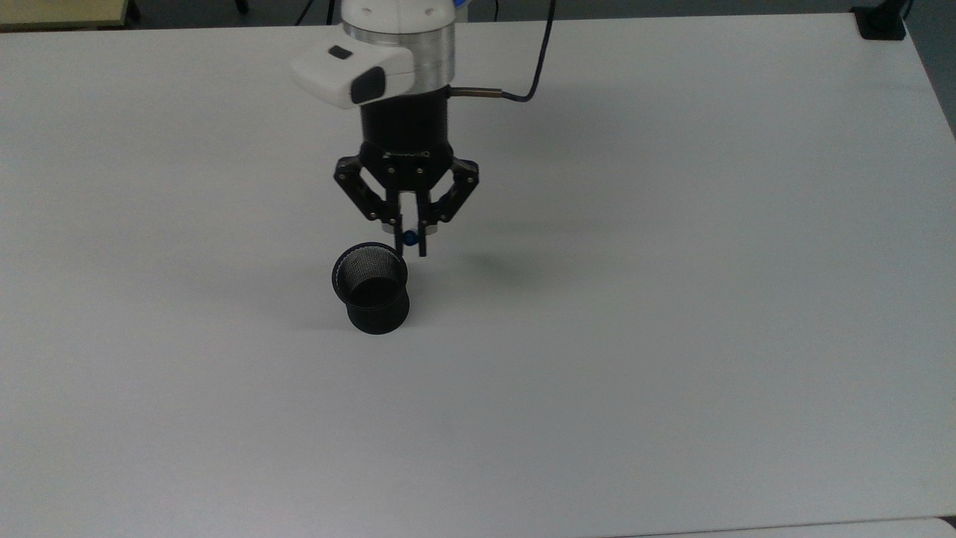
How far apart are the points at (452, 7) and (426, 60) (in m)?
0.045
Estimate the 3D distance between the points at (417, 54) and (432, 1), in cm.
3.9
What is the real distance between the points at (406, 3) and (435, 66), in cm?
5.3
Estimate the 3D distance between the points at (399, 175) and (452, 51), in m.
0.122
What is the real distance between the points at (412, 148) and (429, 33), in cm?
9.6
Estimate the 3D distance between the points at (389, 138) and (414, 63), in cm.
7.0
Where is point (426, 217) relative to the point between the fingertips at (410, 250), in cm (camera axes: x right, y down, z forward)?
1.9, -3.0, -4.0
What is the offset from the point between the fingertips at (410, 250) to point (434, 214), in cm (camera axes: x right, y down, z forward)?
2.6, -3.3, -3.5
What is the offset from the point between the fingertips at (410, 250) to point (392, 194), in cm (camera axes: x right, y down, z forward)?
-1.0, -4.9, -6.0
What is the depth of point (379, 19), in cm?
48.1
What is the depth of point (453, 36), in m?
0.519
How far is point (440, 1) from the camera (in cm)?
49.0
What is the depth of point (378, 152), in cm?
58.1
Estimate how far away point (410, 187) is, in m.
0.604
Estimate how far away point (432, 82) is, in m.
0.517
